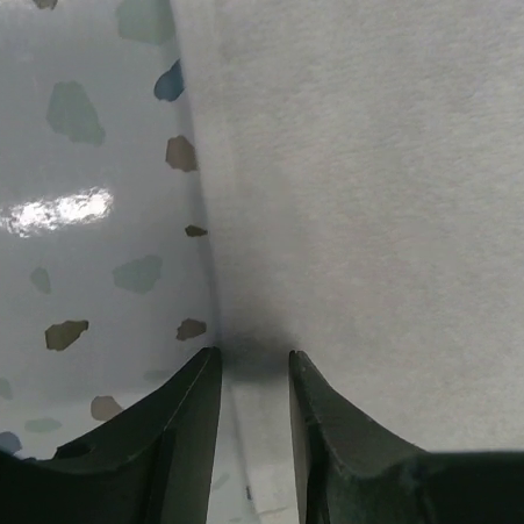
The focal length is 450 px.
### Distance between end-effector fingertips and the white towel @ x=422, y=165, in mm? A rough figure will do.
79

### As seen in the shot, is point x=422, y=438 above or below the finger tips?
below

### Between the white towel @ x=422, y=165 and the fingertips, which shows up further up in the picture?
the white towel @ x=422, y=165

